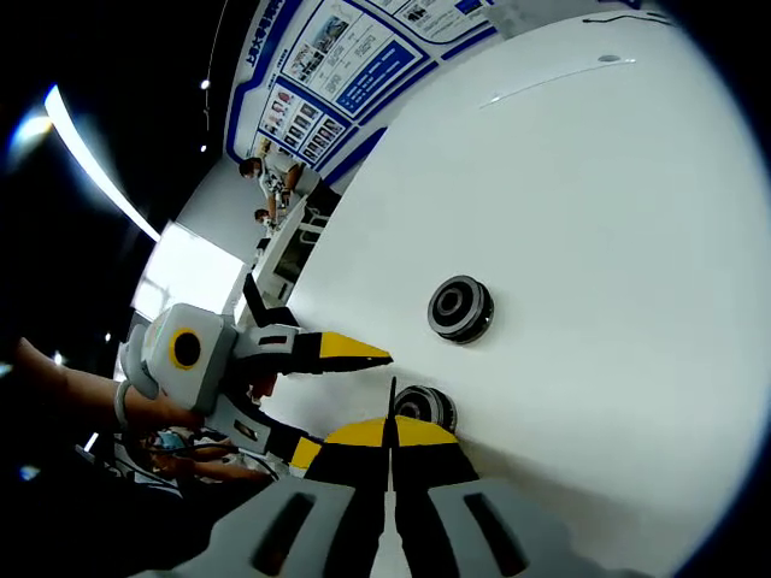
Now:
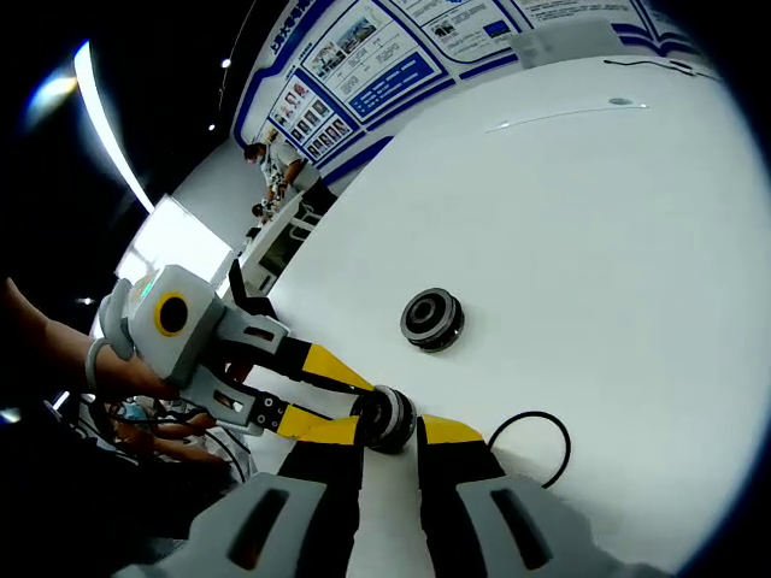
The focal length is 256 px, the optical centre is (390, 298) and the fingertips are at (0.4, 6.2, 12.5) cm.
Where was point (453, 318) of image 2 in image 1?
[483, 305]
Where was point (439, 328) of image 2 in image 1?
[469, 317]
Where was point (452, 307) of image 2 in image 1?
[480, 294]
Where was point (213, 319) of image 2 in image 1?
[227, 345]
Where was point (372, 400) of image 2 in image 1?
[409, 403]
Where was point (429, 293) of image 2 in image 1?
[453, 282]
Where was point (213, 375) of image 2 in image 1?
[233, 404]
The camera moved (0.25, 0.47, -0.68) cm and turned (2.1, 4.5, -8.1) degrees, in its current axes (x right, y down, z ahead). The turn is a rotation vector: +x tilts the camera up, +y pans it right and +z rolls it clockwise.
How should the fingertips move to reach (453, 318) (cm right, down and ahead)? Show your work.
Same point in image 1: (483, 305)
Lens distortion: small
With the camera's turn undone = (483, 305) rotated by (-2.1, -4.5, 8.1) degrees = (459, 325)
Shift in y = 325 - 318 = 7 px, too small to triangulate
Depth ≈ 15.3 cm
Right of the camera = (x - centre x) × depth / focal length = (453 - 390) × 15.3 / 256 = 3.8 cm
Down from the camera = (y - centre y) × depth / focal length = (318 - 298) × 15.3 / 256 = 1.2 cm
From the fingertips = (right, down, depth) - fingertips = (3.8, 1.2, 15.3) - (0.4, 6.2, 12.5) = (3.4, -5.0, 2.8) cm
Between the fingers? no
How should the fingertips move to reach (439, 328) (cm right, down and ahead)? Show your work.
Same point in image 1: (469, 317)
Lens distortion: small
With the camera's turn undone = (469, 317) rotated by (-2.1, -4.5, 8.1) degrees = (444, 335)
Shift in y = 335 - 328 = 7 px, too small to triangulate
Depth ≈ 15.3 cm
Right of the camera = (x - centre x) × depth / focal length = (439 - 390) × 15.3 / 256 = 2.9 cm
Down from the camera = (y - centre y) × depth / focal length = (328 - 298) × 15.3 / 256 = 1.8 cm
From the fingertips = (right, down, depth) - fingertips = (2.9, 1.8, 15.3) - (0.4, 6.2, 12.5) = (2.5, -4.4, 2.8) cm
Between the fingers? no
